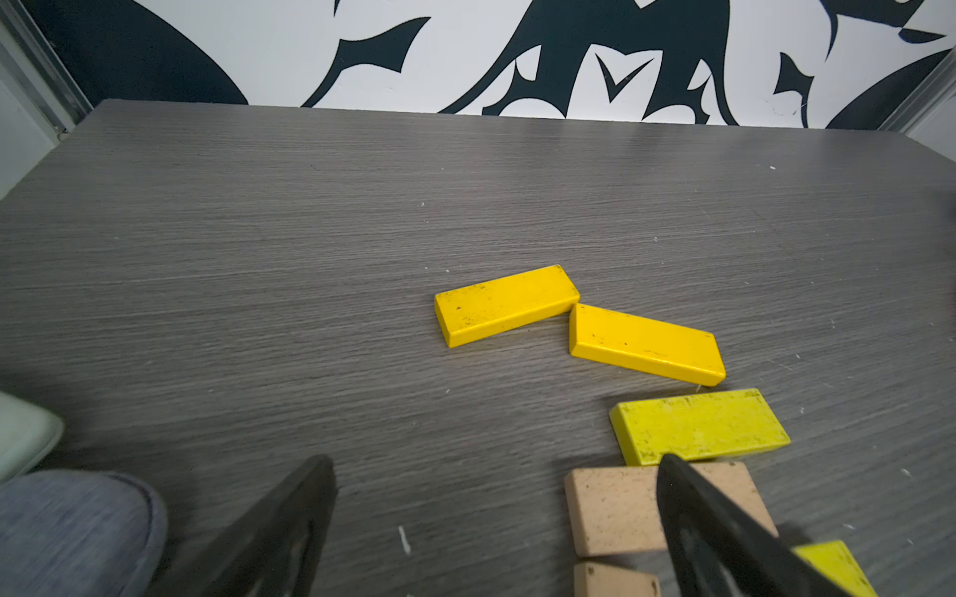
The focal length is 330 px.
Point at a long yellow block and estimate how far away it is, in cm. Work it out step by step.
Pixel: (625, 341)
Edge pixels: (570, 328), (722, 362)
Size in the image = sqrt((722 - 570)^2 + (362 - 328)^2) = 156 px
True size: about 9.3 cm
Depth = focal length * true size / size in the image = 330 * 9.3 / 156 = 19.7 cm
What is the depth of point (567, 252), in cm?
26.8
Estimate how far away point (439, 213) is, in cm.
27.8
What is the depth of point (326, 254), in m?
0.232
